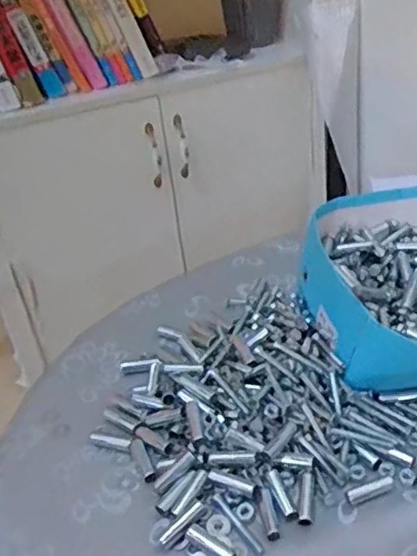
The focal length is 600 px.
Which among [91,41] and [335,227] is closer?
[335,227]

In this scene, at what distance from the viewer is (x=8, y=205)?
130.7 cm

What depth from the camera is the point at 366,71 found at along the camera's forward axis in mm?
1266

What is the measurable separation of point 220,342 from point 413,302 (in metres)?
0.196

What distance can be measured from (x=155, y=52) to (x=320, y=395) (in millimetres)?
919

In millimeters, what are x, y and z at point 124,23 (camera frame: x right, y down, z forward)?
(-158, -488, 1184)

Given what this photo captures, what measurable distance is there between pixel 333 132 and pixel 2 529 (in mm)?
1081

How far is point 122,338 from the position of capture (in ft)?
2.151

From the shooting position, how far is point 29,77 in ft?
3.750

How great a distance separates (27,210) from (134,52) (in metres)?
0.392

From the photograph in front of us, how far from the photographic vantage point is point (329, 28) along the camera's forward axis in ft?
4.100

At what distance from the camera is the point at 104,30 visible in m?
1.188

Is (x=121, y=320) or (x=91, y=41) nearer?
(x=121, y=320)

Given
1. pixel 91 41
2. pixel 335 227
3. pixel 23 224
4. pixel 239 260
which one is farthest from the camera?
pixel 23 224

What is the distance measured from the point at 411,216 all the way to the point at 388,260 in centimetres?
7.2

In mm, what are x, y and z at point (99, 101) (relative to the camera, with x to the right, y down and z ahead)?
(-204, -337, 1182)

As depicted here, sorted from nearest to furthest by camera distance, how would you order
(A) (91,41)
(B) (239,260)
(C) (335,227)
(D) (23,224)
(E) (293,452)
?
(E) (293,452) → (C) (335,227) → (B) (239,260) → (A) (91,41) → (D) (23,224)

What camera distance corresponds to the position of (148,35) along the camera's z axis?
121.3cm

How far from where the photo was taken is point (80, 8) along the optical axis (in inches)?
45.14

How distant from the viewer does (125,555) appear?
459 mm

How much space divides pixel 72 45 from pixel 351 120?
0.594m

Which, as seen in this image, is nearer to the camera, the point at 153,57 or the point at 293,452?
the point at 293,452

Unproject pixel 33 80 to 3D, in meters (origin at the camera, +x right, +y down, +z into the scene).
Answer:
(-0.316, -0.364, 1.154)
